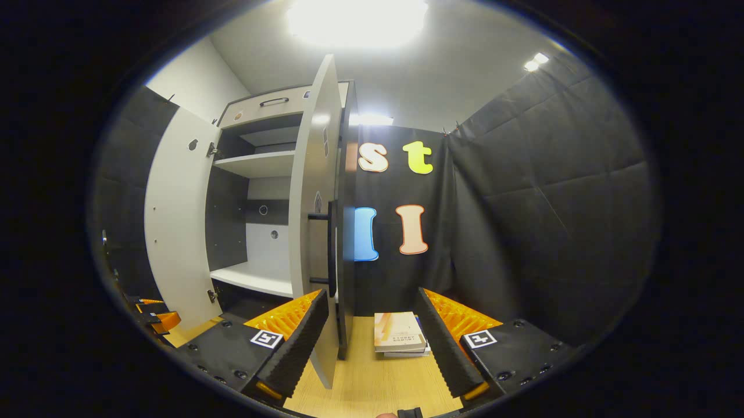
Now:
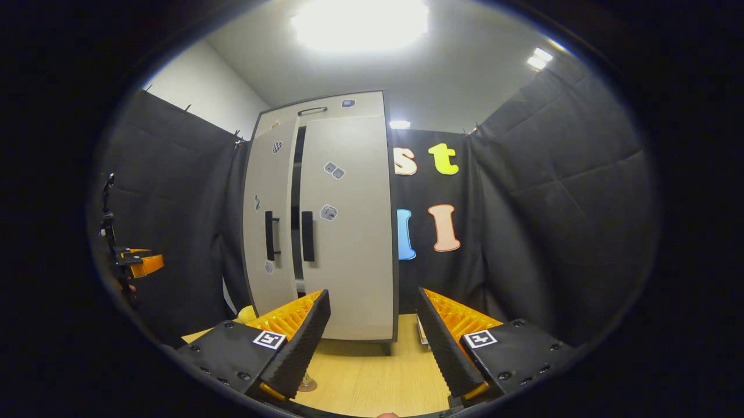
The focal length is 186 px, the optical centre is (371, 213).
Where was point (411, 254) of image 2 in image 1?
[374, 255]
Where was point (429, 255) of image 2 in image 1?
[393, 258]
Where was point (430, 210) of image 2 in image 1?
[398, 210]
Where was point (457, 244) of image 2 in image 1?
[424, 247]
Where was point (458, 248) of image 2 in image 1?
[426, 252]
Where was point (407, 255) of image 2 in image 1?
[369, 256]
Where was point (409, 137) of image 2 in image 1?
[384, 133]
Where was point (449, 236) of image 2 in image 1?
[417, 238]
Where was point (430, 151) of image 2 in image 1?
[404, 148]
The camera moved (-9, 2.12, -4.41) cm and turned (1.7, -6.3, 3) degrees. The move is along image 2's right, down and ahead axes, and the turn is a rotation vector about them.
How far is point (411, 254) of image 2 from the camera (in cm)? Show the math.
Same point in image 1: (374, 255)
Lens distortion: too large to triangulate
Depth by eye ≈ 93.6 cm
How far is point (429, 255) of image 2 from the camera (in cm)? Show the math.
Same point in image 1: (393, 258)
Lens distortion: too large to triangulate
Depth by eye ≈ 100.8 cm
